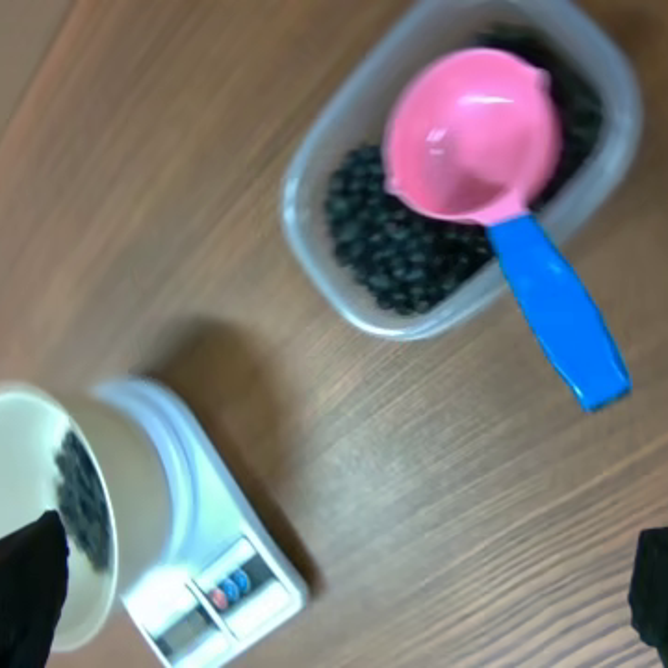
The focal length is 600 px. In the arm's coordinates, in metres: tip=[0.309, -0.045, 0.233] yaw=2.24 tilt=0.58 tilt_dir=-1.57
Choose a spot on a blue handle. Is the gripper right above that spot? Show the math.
Blue handle: pixel (565, 321)
Spot straight below the gripper: (578, 367)
Gap right in the picture ~ 0.006 m (measured parallel to the ground, though from here the point appears left of the landing spot)
Gap up in the picture ~ 0.028 m
Picture right, in the arm's axes = (cos(yaw), sin(yaw)) = (cos(2.24), sin(2.24)) = (-0.620, 0.784)
Picture up, in the arm's axes = (-sin(yaw), cos(yaw)) = (-0.784, -0.620)
Move = gap right * picture right + gap up * picture up = 0.006 * (-0.620, 0.784) + 0.028 * (-0.784, -0.620) = (-0.026, -0.013) m
Goal = tip + move = (0.309, -0.045) + (-0.026, -0.013) = (0.283, -0.058) m
Distance to move = sqrt((-0.026)**2 + (-0.013)**2) = 0.029 m
Lined up (within 0.02 m)? 0.029 >= 0.02, so no
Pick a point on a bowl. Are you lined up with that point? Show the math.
Bowl: pixel (21, 418)
Spot straight below the gripper: (578, 367)
Gap right in the picture ~ -0.360 m
Gap up in the picture ~ -0.053 m
Picture right, in the arm's axes = (cos(yaw), sin(yaw)) = (cos(2.24), sin(2.24)) = (-0.620, 0.784)
Picture up, in the arm's axes = (-sin(yaw), cos(yaw)) = (-0.784, -0.620)
Move = gap right * picture right + gap up * picture up = -0.360 * (-0.620, 0.784) + (-0.053) * (-0.784, -0.620) = (0.265, -0.249) m
Goal = tip + move = (0.309, -0.045) + (0.265, -0.249) = (0.574, -0.294) m
Distance to move = sqrt(0.265**2 + (-0.249)**2) = 0.364 m
Lined up (within 0.02 m)? 0.364 >= 0.02, so no
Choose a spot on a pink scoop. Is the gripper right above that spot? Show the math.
Pink scoop: pixel (470, 145)
Spot straight below the gripper: (578, 367)
Gap right in the picture ~ -0.042 m
Gap up in the picture ~ 0.106 m
Picture right, in the arm's axes = (cos(yaw), sin(yaw)) = (cos(2.24), sin(2.24)) = (-0.620, 0.784)
Picture up, in the arm's axes = (-sin(yaw), cos(yaw)) = (-0.784, -0.620)
Move = gap right * picture right + gap up * picture up = -0.042 * (-0.620, 0.784) + 0.106 * (-0.784, -0.620) = (-0.057, -0.099) m
Goal = tip + move = (0.309, -0.045) + (-0.057, -0.099) = (0.252, -0.144) m
Distance to move = sqrt((-0.057)**2 + (-0.099)**2) = 0.114 m
Lined up (within 0.02 m)? 0.114 >= 0.02, so no
